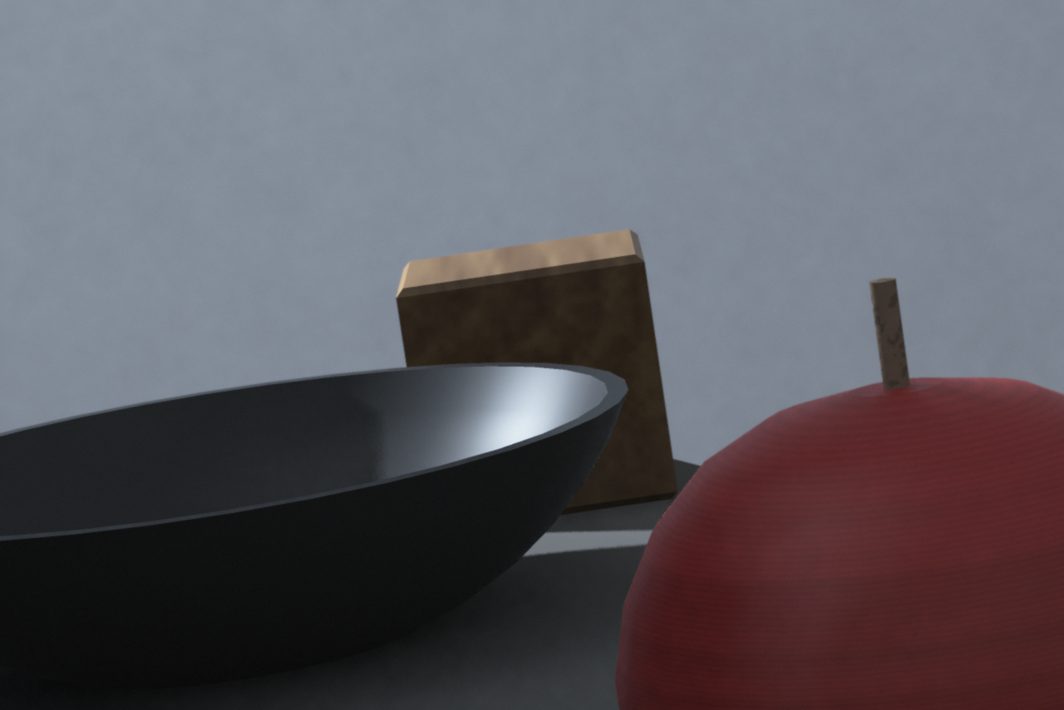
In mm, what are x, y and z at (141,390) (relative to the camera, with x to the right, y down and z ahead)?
(-357, 32, 3613)

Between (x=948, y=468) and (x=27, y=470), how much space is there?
11.44 inches

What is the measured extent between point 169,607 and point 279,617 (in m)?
0.015

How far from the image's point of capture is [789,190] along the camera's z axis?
11.717 feet

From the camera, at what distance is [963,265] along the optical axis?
3.577 metres

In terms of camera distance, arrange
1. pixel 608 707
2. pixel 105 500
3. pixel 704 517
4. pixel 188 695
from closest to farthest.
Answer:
pixel 704 517, pixel 608 707, pixel 188 695, pixel 105 500

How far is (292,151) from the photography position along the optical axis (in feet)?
11.739

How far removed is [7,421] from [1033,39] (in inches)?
39.17

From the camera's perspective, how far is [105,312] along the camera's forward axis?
141.86 inches

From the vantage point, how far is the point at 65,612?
528 millimetres

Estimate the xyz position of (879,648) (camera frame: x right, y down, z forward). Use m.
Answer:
(0.030, 0.026, 0.344)

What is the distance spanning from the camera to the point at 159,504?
621 millimetres

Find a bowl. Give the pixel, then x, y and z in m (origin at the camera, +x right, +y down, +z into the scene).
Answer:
(288, 551), at (-0.032, 0.026, 0.521)

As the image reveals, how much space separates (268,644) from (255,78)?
3.053 metres

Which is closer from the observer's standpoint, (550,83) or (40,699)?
(40,699)

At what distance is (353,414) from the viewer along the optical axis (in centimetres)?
62.6

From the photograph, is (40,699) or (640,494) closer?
(40,699)

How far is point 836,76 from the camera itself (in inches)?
139.98
